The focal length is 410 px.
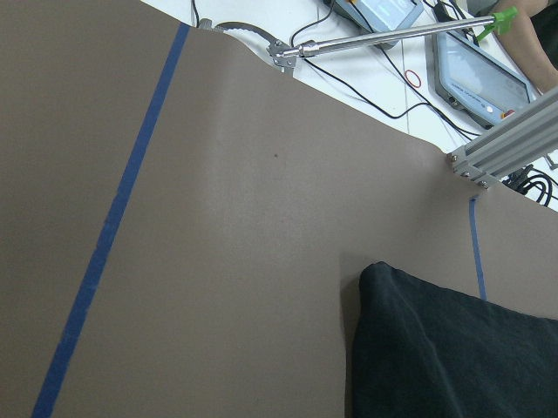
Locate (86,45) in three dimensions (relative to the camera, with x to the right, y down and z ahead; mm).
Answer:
(-165, -142, 347)

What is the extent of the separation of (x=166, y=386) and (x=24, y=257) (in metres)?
0.125

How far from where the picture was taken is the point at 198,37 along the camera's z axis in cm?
41.2

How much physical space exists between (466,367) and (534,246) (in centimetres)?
26.2

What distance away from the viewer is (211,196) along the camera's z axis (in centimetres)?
34.6

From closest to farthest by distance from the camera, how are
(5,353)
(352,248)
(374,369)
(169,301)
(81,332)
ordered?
(5,353), (81,332), (169,301), (374,369), (352,248)

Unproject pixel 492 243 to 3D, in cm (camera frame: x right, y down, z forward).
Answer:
(26.8, 4.0, 51.0)

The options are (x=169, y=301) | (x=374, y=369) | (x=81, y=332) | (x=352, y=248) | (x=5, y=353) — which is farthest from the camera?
(x=352, y=248)

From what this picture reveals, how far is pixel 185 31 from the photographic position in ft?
1.337

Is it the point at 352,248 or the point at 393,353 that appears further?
the point at 352,248

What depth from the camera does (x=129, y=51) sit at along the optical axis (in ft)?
1.199

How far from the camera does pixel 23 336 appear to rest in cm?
24.4

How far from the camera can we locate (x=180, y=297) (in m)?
0.298

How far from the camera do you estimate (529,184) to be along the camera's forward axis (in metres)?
0.716

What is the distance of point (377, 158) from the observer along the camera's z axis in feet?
1.546

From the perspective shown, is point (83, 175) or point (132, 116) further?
point (132, 116)

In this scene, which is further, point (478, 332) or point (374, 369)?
point (478, 332)

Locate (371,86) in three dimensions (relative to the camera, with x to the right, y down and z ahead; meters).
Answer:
(0.164, -0.222, 0.720)

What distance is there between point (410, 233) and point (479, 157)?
0.487ft

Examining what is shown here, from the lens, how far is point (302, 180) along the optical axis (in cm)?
40.2

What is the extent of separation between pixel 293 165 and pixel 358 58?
1.392ft

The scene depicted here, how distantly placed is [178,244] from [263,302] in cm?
8.3

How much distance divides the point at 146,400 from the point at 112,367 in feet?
0.100
